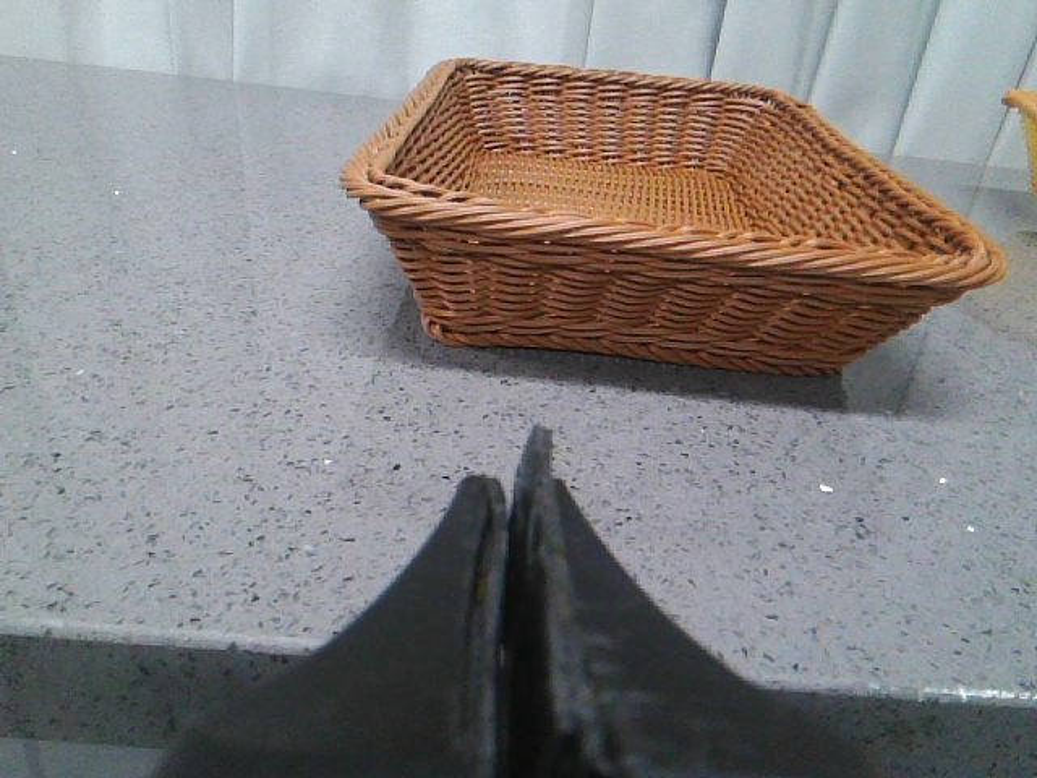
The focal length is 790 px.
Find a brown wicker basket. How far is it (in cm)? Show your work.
Pixel: (665, 245)
Endpoints: (346, 191), (998, 247)
Size in the image = sqrt((998 - 346)^2 + (247 - 191)^2) = 654 px
Physical size ≈ 23.2 cm
Depth = focal length * physical size / size in the image = 790 * 23.2 / 654 = 28.0 cm
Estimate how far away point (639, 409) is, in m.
0.290
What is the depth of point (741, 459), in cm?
26.8
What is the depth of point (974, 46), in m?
0.717
